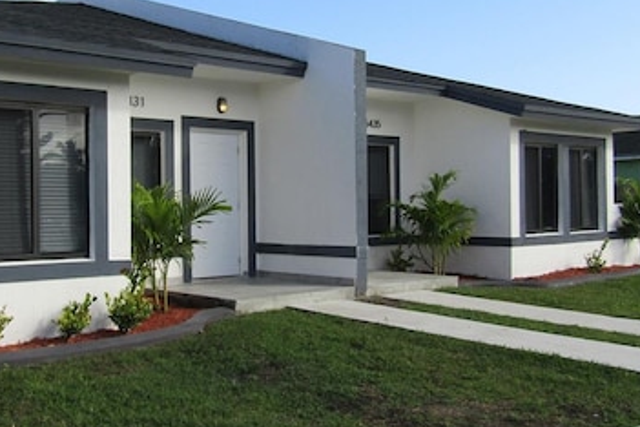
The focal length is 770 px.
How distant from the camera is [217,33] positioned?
11958 mm

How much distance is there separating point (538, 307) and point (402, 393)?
5041 mm

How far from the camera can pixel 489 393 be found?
6.40m

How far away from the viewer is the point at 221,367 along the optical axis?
267 inches

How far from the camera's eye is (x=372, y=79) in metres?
11.9

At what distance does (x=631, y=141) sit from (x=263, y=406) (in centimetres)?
2353

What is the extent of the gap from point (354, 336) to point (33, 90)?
415 cm

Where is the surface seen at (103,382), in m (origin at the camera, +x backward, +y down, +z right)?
(-6.04, 1.36, -1.75)

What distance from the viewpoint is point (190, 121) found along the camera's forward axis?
1106 cm

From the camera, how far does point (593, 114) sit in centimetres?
1486

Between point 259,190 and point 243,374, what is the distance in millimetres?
5653

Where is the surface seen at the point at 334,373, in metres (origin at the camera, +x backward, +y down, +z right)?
(-6.70, 1.37, 0.11)

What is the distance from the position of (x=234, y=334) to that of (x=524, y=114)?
740 cm

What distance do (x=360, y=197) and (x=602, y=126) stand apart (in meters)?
7.10

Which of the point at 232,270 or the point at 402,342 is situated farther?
the point at 232,270

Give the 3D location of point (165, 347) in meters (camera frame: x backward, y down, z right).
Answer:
(-7.25, 1.29, -1.49)

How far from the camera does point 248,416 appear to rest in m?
5.44

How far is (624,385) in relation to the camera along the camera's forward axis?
22.0ft

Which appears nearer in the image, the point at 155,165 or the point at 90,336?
the point at 90,336

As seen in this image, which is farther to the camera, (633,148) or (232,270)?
(633,148)

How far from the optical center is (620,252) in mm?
16333

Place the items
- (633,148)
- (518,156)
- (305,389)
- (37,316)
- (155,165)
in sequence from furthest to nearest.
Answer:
(633,148), (518,156), (155,165), (37,316), (305,389)

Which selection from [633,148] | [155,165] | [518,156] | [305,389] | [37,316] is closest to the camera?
[305,389]
